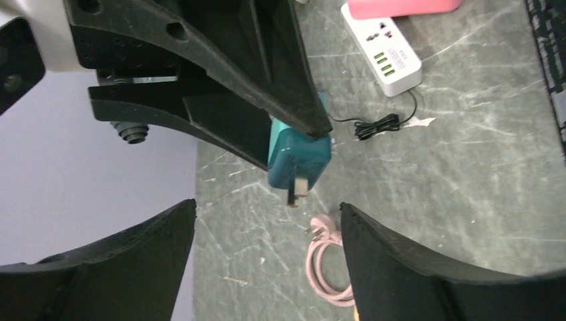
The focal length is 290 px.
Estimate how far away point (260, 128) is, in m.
0.183
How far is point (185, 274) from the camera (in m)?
0.105
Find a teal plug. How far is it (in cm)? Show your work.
Position in the image: (300, 156)
Edge pixels: (268, 158), (320, 174)
Apparent size = √((320 − 268)² + (174 − 158)²) = 54 px
Physical size ≈ 2.8 cm
Distance from the camera = focal length × physical size ÷ apparent size = 290 × 2.8 ÷ 54 = 15.0 cm
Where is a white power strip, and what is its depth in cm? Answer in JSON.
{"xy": [390, 55], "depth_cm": 36.1}
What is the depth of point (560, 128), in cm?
26.8
